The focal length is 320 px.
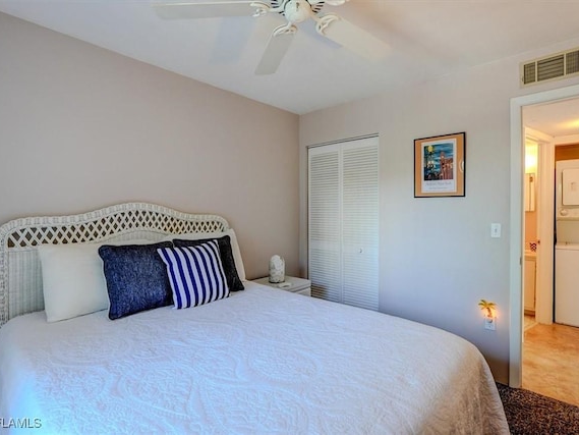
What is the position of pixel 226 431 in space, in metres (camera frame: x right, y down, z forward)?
(-0.17, 0.59, 0.89)

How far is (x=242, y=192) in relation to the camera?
125 inches

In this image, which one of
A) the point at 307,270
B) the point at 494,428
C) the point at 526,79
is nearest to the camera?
the point at 494,428

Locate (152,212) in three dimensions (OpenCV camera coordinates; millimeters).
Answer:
(-1052, -39, 2484)

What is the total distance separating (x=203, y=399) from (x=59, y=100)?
205 centimetres

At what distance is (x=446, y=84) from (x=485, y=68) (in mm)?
290

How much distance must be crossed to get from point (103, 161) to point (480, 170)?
278 centimetres

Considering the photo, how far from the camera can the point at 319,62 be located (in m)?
2.40

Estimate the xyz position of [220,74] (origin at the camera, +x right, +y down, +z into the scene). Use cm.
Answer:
(-57, -117, 265)

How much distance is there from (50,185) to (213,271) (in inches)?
45.0

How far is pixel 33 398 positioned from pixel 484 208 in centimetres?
280

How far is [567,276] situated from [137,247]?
4.45 meters

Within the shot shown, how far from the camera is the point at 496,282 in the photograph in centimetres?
239

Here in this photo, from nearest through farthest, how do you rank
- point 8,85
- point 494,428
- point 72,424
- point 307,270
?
point 72,424
point 494,428
point 8,85
point 307,270

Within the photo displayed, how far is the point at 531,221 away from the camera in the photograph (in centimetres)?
417

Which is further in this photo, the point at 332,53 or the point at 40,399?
the point at 332,53

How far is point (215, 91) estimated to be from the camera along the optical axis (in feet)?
9.57

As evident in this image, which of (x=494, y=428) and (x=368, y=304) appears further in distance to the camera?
(x=368, y=304)

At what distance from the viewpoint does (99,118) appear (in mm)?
2229

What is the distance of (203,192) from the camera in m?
2.86

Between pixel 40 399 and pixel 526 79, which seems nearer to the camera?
pixel 40 399

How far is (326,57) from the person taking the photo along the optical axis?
2.32m

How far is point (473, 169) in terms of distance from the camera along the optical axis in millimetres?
2493
